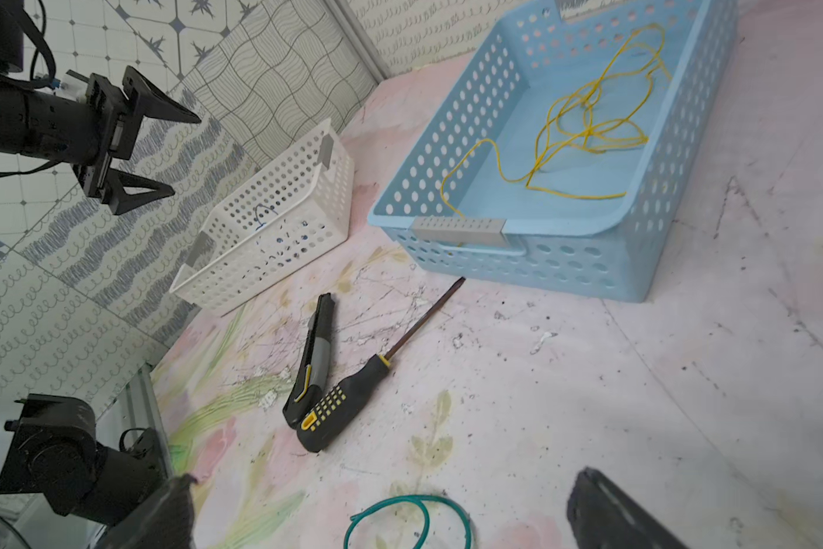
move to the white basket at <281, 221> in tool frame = left: 12.7 cm; down: 8.1 cm; forward: 40.5 cm
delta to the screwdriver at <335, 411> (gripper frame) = left: 3.7 cm; down: 15.0 cm; forward: 17.5 cm
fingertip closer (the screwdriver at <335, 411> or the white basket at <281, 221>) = screwdriver
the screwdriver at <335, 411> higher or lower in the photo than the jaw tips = higher
